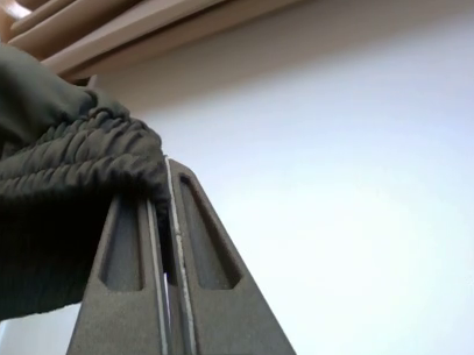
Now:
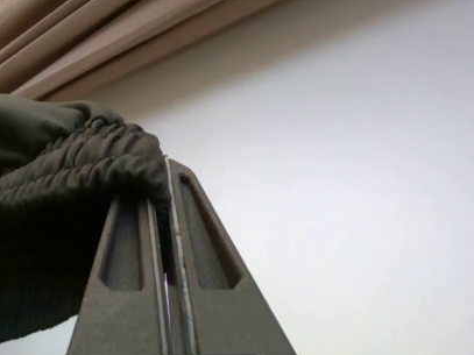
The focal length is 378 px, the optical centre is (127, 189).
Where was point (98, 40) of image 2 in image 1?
[151, 1]
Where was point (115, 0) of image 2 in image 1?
out of view
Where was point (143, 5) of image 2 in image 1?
out of view
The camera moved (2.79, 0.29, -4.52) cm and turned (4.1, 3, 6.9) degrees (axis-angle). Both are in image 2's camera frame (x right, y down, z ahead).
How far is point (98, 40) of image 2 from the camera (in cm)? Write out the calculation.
Same point in image 1: (151, 1)
Lens distortion: small
Corrected for the turn = (151, 1) rotated by (-4.1, -3, -6.9) degrees = (110, 33)
Disparity in x = 110 - 98 = 12 px
Pixels from centre = 110 - 127 = -17 px
Depth = (focal length * move right - pixels from centre * move ahead) / disparity = (378 * 2.79 - (-17) * (-4.52)) / 12 = (1054.62 - 76.84) / 12 = 977.78 / 12 = 81.5 cm
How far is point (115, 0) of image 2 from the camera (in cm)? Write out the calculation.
Same point in image 1: out of view, so can't triangulate
Estimated depth ≈ 74.1 cm
